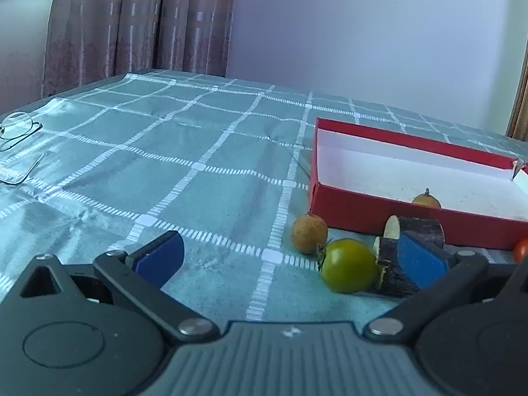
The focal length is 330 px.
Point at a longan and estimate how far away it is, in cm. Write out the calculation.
Position in the image: (308, 232)
Edges: (300, 252), (318, 216)
Span in pixels = √((318 − 300)² + (252 − 216)²) = 40 px
True span ≈ 2.6 cm
Distance = focal length × true span ÷ span in pixels = 330 × 2.6 ÷ 40 = 21.4 cm
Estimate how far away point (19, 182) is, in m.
0.194
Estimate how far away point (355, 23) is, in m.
1.144
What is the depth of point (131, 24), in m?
0.792
